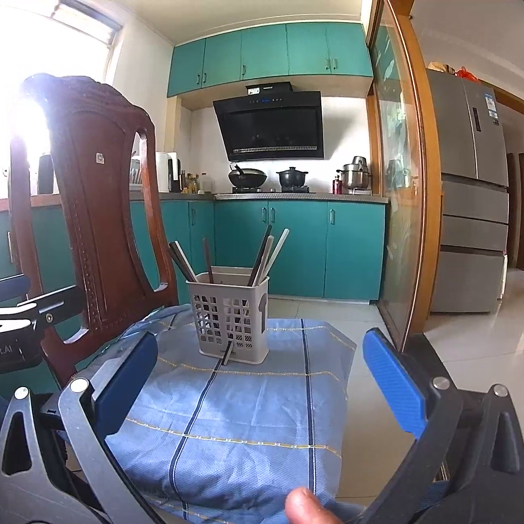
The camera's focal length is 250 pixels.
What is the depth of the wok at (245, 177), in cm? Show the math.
Actual size ≈ 29.7 cm
Endpoints: (228, 174), (264, 182)
Size in pixels = √((264 - 228)² + (182 - 174)²) = 37 px
Depth = focal length × actual size / size in pixels = 250 × 29.7 / 37 = 200.7 cm
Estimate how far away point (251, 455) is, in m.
0.230
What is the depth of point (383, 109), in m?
1.456
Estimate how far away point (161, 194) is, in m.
1.204
